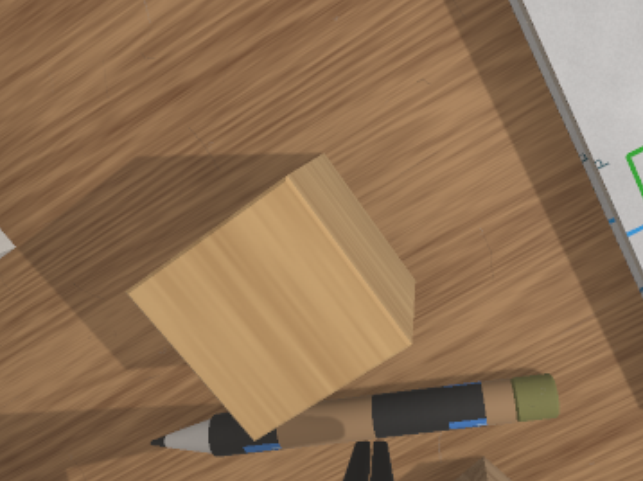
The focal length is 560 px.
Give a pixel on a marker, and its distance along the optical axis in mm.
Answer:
(381, 417), 184 mm

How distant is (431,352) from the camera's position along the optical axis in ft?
0.624

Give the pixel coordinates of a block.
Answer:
(284, 298)

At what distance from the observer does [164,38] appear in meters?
0.180

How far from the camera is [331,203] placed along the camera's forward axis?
0.493ft

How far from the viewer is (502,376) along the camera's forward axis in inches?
7.39

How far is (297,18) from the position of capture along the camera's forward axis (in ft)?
0.560

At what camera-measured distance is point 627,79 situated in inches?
5.56

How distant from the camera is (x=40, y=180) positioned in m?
0.199

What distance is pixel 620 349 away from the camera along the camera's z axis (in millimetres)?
177
